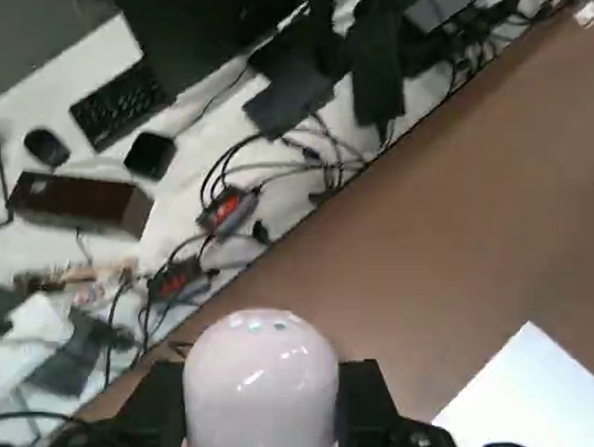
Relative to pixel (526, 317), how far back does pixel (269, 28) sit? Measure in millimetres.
roughly 194 millimeters

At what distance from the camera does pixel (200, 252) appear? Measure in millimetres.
roughly 675 millimeters

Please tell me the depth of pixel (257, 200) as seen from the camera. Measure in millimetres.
roughly 709 millimeters

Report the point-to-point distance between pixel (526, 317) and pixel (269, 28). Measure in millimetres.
roughly 635 millimeters

